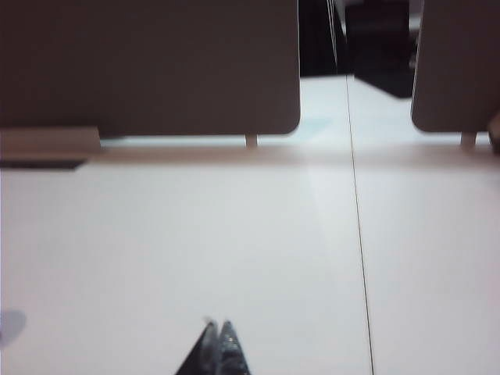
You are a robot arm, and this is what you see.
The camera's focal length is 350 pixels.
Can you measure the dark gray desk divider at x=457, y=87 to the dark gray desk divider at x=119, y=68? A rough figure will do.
Somewhere around 608 millimeters.

